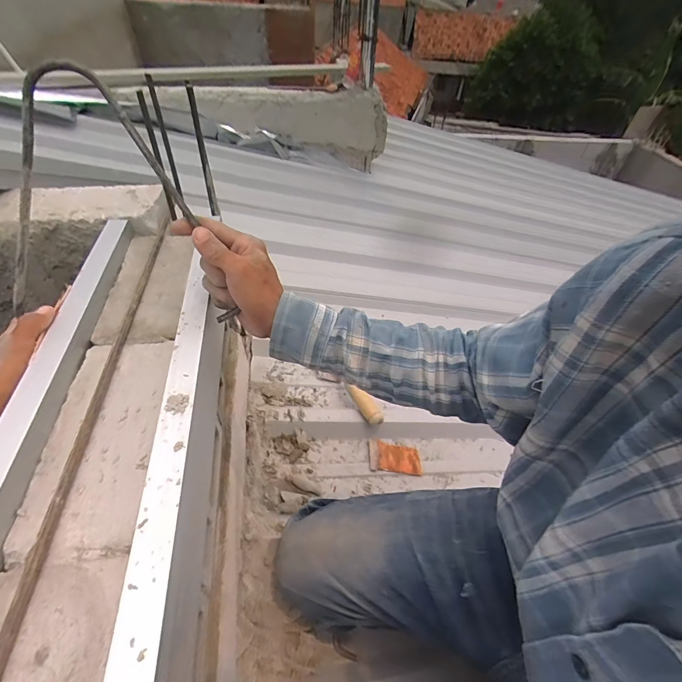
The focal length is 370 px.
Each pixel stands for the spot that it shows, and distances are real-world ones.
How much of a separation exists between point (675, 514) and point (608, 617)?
7.4cm

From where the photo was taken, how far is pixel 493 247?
1679 mm

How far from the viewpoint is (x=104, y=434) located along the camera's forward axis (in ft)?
1.037

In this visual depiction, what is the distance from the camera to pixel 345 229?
142.7 cm

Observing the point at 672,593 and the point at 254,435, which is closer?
the point at 672,593

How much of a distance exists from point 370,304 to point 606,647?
3.222 feet

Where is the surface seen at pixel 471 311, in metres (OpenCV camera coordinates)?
(0.438, -0.100, 1.235)

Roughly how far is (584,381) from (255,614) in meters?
0.515

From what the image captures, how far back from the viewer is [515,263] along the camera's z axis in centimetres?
165.4

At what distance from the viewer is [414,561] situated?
44.4 centimetres

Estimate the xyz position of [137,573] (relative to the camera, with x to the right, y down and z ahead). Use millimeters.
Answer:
(-123, 141, 222)

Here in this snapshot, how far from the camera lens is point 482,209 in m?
2.058

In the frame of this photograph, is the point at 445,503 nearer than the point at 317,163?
Yes

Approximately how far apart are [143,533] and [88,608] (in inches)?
2.35

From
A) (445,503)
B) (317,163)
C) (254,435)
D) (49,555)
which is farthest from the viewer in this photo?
(317,163)

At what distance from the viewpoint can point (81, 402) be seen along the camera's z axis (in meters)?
0.334

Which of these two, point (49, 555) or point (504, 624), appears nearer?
point (49, 555)

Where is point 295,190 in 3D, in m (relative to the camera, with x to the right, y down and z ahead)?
(-0.189, -0.627, 1.527)

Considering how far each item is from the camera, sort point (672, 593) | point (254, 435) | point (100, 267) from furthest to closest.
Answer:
1. point (254, 435)
2. point (100, 267)
3. point (672, 593)

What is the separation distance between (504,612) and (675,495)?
0.294 metres

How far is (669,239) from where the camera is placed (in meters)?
0.189

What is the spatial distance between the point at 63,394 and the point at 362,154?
1.796 meters

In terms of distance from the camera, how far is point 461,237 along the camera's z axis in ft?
5.342
